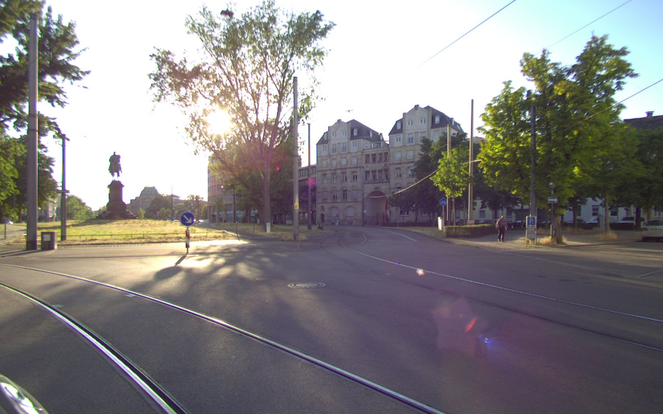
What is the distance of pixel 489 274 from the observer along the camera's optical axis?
9627mm

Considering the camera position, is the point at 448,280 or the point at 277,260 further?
the point at 277,260

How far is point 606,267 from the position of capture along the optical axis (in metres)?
11.5

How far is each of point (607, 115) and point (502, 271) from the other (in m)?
15.5

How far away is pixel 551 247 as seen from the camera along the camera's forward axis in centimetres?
1899

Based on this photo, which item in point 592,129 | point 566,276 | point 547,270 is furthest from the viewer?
point 592,129

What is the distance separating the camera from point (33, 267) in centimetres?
1205

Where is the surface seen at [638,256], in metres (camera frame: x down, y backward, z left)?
(1.79, -14.24, -11.47)

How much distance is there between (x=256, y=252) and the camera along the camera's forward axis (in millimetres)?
16607

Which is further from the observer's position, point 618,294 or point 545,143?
point 545,143

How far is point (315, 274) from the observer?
9.49 m

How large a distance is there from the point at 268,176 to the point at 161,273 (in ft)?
96.9

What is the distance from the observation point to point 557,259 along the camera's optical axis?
44.2 ft

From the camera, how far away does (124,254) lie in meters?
15.2

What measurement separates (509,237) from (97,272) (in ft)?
86.0

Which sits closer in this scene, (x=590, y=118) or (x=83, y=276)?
(x=83, y=276)

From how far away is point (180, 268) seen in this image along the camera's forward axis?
11.1 meters

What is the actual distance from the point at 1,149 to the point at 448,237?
38.2 metres

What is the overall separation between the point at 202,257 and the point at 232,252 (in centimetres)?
245

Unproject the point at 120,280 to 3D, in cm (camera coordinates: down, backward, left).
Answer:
(169, -918, 499)

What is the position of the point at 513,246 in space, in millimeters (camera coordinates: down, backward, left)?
(2013, -20114, -9530)

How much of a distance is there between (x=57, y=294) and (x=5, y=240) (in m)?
23.4

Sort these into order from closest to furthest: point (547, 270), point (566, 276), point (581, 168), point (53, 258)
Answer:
1. point (566, 276)
2. point (547, 270)
3. point (53, 258)
4. point (581, 168)
